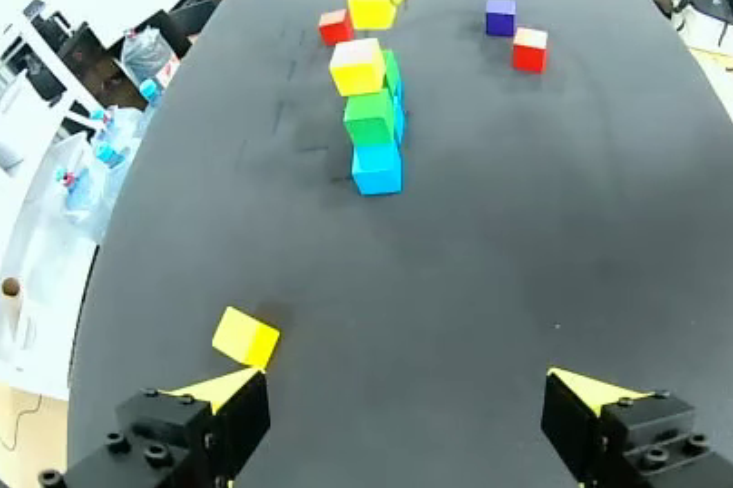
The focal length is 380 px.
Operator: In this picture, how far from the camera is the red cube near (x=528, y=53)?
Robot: About 31.1 centimetres from the camera.
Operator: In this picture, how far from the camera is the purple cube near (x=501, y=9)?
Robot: About 33.6 centimetres from the camera.
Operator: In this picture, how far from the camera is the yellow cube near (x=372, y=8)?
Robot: About 25.6 centimetres from the camera.
